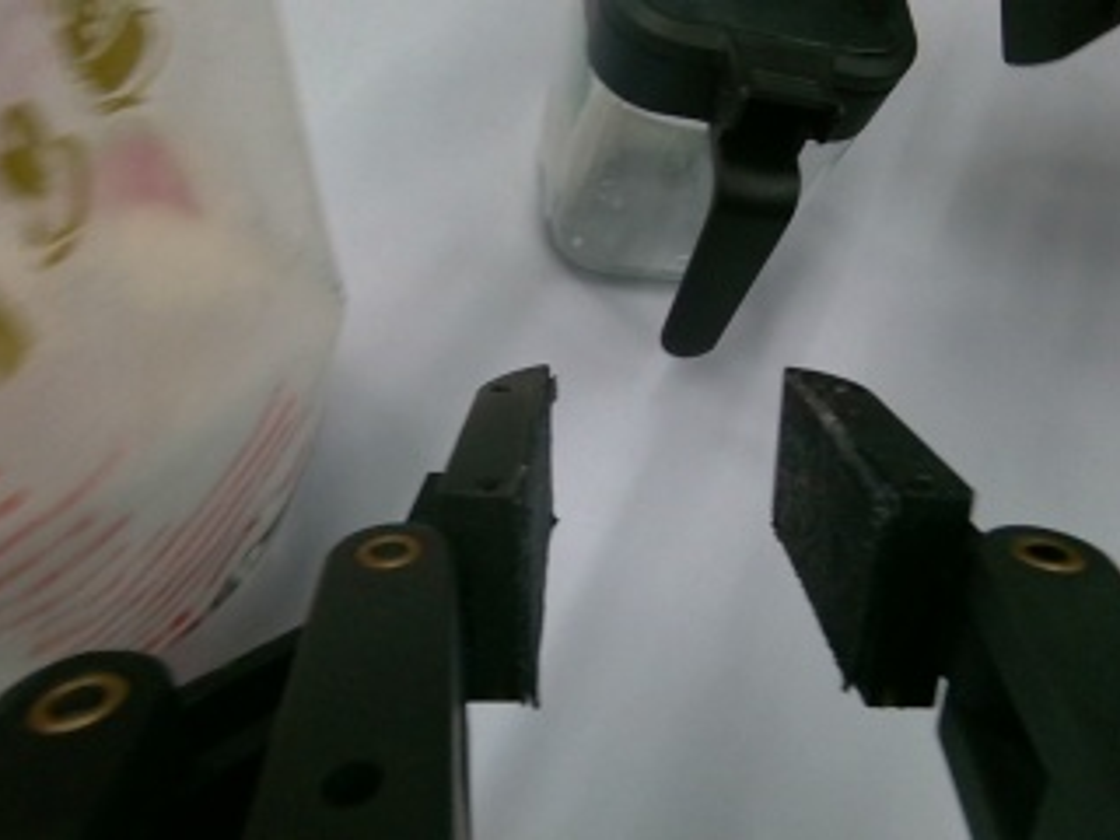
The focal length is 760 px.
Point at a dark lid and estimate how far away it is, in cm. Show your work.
Location: (691, 57)
Opposite edges: (596, 70), (904, 70)
Size in pixels = 904 - 596 = 308 px
Real size ≈ 6.6 cm
Depth = focal length · real size / size in pixels = 760 · 6.6 / 308 = 16.3 cm
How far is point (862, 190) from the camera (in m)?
0.273
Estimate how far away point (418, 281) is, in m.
0.218
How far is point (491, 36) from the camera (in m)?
0.266
